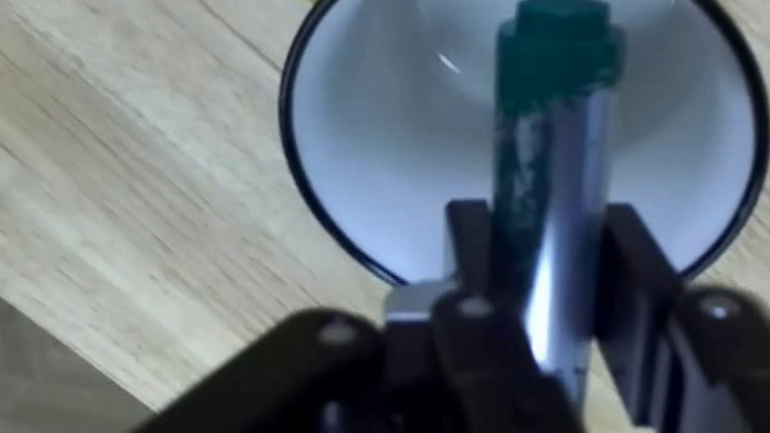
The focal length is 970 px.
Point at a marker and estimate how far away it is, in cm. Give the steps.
Pixel: (564, 135)
Opposite edges: (493, 190), (605, 203)
Size in the image = √((605 − 493)² + (203 − 190)²) = 113 px
Real size ≈ 1.7 cm
Distance from the camera = focal length × real size ÷ size in the image = 970 × 1.7 ÷ 113 = 14.6 cm
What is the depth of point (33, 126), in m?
0.334
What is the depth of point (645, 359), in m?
0.139
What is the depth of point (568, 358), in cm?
15.7
